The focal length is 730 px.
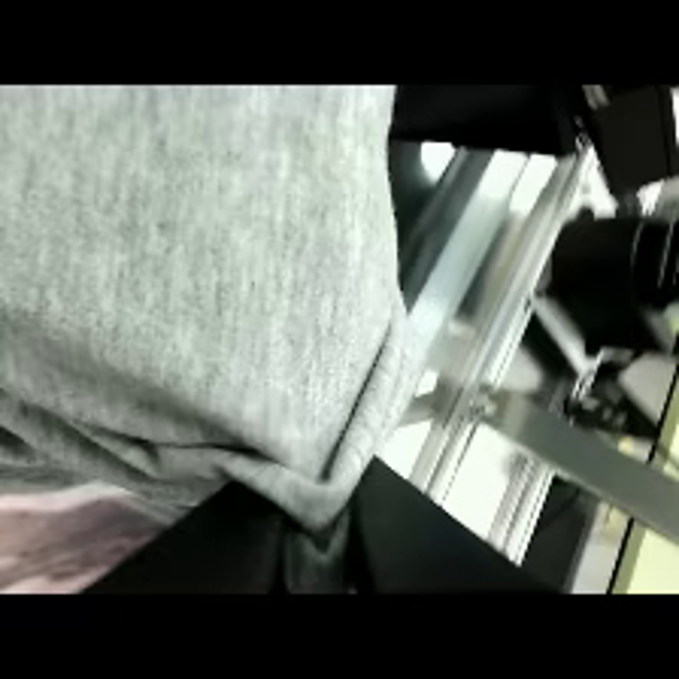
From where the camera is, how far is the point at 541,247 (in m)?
0.654

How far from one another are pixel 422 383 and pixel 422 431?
3.7cm

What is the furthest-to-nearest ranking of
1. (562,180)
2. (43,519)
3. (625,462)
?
(562,180) → (625,462) → (43,519)

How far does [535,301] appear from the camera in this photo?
62.4 cm

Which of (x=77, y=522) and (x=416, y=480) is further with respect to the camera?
(x=416, y=480)

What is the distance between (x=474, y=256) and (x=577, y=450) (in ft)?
0.570

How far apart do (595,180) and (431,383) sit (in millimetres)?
299

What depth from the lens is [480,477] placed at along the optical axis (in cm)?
58.0

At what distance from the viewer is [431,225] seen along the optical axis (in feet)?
1.842

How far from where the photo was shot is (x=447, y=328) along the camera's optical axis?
0.563 metres

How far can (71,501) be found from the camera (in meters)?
0.369

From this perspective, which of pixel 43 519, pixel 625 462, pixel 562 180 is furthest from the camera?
pixel 562 180

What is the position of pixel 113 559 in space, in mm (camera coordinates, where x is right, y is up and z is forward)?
(-108, -112, 389)

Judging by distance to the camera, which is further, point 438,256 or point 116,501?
point 438,256

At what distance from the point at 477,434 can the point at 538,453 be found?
5.8 centimetres

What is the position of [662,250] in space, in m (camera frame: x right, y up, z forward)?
(0.298, 0.087, 0.627)

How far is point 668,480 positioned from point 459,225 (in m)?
0.242

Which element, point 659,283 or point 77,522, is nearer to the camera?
point 77,522

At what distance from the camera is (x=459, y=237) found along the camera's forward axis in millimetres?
578

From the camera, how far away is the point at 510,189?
0.620 meters

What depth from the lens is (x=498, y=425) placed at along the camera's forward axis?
1.825ft

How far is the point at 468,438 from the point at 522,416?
0.045 meters

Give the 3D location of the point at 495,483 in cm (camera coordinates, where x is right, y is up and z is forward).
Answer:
(14.6, -10.9, 59.5)
